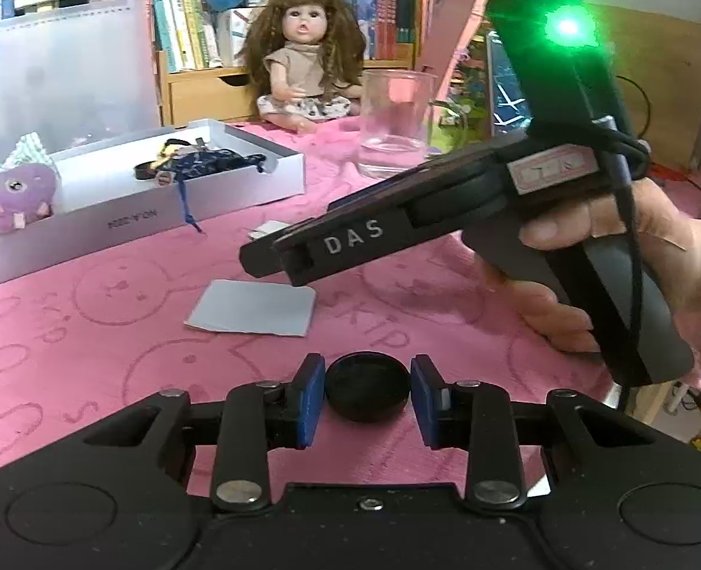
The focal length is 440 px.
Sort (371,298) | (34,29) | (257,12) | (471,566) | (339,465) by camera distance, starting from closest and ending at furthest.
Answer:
1. (471,566)
2. (339,465)
3. (371,298)
4. (34,29)
5. (257,12)

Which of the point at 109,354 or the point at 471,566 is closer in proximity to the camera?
the point at 471,566

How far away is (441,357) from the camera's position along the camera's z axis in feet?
0.647

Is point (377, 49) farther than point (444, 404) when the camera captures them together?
Yes

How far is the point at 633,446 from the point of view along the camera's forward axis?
64 mm

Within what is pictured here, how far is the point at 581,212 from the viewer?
0.495 feet

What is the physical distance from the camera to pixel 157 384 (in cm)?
17.4

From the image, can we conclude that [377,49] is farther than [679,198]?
Yes

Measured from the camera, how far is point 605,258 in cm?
15.8

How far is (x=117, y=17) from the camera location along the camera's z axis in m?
0.446

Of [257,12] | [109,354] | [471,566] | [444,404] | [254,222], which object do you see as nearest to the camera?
[471,566]

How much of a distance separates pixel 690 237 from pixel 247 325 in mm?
212

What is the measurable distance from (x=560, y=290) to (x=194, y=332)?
171 mm

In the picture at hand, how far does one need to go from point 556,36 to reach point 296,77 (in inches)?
20.85

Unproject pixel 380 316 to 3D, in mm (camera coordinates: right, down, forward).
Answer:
(15, 16, 223)

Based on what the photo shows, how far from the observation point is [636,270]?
13.7cm

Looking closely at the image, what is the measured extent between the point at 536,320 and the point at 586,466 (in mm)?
140

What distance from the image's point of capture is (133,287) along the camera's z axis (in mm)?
236

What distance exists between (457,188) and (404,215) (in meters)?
0.021

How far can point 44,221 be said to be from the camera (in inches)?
9.26

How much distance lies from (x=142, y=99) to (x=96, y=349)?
1.515 ft

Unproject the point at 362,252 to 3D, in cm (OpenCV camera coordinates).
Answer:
(0.4, -1.2, 16.3)

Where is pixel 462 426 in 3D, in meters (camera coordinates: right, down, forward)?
(0.027, 0.034, 0.099)
